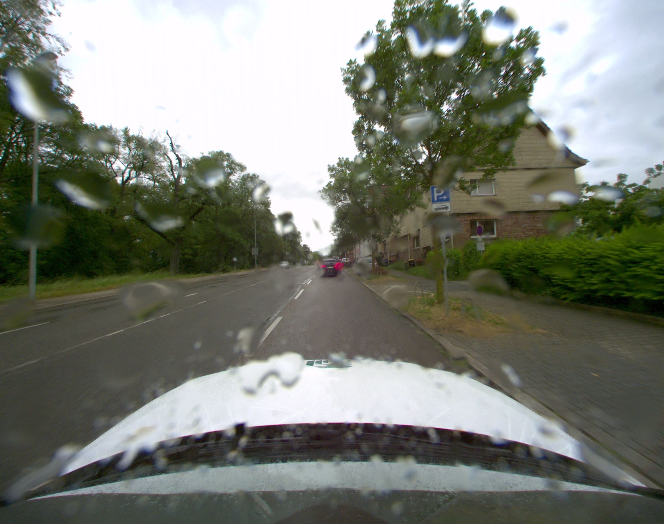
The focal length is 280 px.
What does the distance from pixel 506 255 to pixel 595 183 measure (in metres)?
13.7

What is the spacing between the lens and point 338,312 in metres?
7.62

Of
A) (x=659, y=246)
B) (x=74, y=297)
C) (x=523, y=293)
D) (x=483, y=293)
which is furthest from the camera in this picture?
(x=74, y=297)

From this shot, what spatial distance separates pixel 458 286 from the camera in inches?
454

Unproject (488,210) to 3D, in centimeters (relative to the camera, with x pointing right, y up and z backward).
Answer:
(1004, 329, -1804)

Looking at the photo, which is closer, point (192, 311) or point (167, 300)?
point (192, 311)

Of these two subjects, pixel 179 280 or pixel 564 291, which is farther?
pixel 179 280

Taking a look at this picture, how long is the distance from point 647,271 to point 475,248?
1116cm

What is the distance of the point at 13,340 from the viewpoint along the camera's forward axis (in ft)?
18.4

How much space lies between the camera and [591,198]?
58.6 ft

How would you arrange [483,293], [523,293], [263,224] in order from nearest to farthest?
[523,293], [483,293], [263,224]

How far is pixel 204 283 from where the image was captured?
19738mm

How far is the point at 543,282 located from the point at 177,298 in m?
12.7

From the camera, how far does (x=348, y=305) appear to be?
29.3ft

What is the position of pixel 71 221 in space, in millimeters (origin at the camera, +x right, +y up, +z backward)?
(-29309, 4482, -30088)

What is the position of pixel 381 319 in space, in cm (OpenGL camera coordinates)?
(123, -141, -697)

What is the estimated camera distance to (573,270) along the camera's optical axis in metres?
6.77

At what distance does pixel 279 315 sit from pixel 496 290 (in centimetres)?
768

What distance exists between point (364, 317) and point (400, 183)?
12.0 feet

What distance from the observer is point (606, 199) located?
1659 centimetres

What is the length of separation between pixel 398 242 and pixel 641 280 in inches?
1044

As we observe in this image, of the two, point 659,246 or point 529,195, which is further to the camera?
point 529,195

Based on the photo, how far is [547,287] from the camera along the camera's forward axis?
25.4 ft
